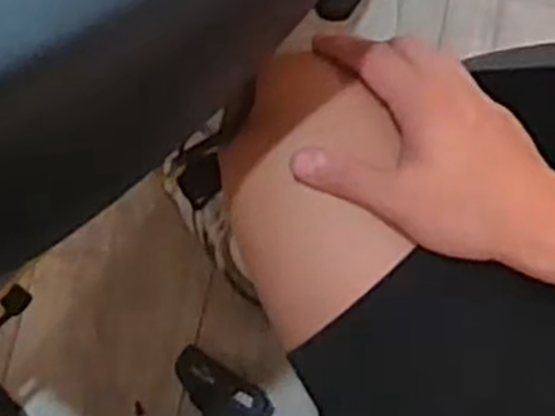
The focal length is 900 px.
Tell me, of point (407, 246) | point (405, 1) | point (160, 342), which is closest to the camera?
point (407, 246)

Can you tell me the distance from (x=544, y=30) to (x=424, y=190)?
736mm

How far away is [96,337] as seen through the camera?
99.3 centimetres

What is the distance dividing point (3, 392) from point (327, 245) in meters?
0.58

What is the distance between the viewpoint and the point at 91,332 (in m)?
0.99

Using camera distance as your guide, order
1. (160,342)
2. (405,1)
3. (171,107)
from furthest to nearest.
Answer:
(405,1), (160,342), (171,107)

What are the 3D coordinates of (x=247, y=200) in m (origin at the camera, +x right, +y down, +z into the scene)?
(-0.017, -0.004, 0.488)

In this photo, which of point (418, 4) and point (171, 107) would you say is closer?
point (171, 107)

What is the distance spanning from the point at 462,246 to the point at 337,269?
0.215 ft

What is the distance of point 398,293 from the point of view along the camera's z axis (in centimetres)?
47.0

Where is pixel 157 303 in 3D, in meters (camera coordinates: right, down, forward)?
(-0.134, 0.107, 0.997)

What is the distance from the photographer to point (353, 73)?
49.1 cm

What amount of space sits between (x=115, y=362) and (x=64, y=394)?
0.215ft

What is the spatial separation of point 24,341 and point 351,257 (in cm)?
61.1

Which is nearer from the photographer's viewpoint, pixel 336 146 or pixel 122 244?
pixel 336 146

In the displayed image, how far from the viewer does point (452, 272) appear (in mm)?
459

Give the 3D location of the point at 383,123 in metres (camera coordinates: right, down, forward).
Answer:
(0.055, -0.044, 0.475)

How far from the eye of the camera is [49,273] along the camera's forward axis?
0.99m

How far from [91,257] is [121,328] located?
87 millimetres

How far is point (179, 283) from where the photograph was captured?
39.22 inches

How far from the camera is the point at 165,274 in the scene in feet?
3.27

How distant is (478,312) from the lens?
46.5 cm

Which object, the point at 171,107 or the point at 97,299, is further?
the point at 97,299
